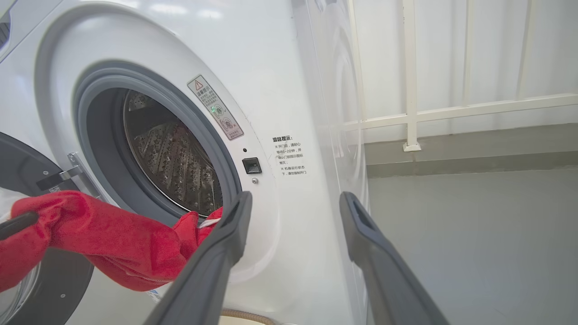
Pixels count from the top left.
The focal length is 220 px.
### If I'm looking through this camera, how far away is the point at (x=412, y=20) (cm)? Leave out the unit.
78.0

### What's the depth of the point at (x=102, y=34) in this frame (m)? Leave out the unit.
0.264

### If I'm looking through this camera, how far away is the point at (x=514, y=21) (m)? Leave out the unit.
0.721

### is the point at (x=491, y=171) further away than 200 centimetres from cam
no

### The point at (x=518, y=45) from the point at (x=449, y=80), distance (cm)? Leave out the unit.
23.9

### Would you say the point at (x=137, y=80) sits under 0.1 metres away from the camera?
no

